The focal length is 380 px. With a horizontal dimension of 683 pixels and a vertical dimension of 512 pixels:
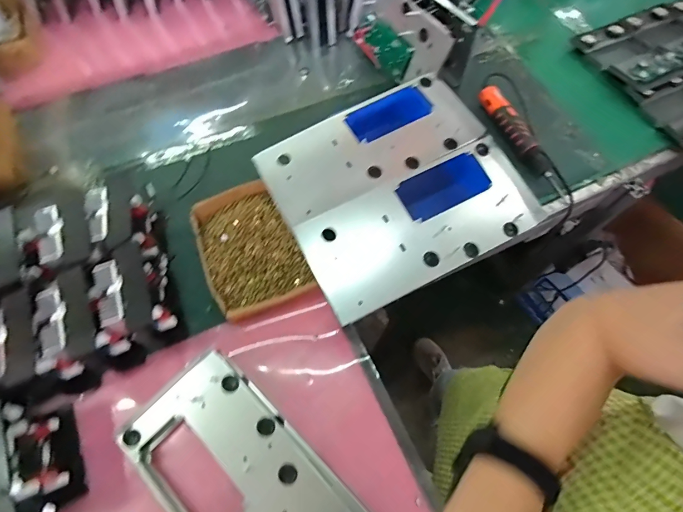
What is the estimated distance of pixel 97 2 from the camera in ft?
3.126

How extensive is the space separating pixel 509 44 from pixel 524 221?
569mm

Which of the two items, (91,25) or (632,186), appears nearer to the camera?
(632,186)

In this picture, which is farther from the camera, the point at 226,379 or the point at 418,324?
the point at 418,324

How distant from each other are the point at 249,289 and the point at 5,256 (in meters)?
0.368

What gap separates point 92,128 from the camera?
81.4 cm

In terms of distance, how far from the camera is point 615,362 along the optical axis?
0.275m

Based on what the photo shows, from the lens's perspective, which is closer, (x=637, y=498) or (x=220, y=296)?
(x=637, y=498)

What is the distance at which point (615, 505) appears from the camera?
25.6 cm

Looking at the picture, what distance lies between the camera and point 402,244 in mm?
603

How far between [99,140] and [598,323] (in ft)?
3.089

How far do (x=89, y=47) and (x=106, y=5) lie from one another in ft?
0.428

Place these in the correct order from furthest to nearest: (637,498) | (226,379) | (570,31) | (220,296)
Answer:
(570,31)
(220,296)
(226,379)
(637,498)

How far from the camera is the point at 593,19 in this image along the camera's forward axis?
111.9 cm

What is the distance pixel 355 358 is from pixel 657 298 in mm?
418

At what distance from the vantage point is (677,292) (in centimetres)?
26.2

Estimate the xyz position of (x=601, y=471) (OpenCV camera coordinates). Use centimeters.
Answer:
(20.2, 16.7, 29.2)

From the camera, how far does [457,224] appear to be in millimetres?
611

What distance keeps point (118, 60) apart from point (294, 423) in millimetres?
1139

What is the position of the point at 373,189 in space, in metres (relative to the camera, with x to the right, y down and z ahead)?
(0.053, -0.112, 0.633)

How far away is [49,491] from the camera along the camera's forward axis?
48.7 cm

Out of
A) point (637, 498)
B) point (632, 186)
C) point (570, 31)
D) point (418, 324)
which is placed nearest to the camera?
point (637, 498)

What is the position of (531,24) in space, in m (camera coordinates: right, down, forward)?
(0.486, -0.593, 0.963)
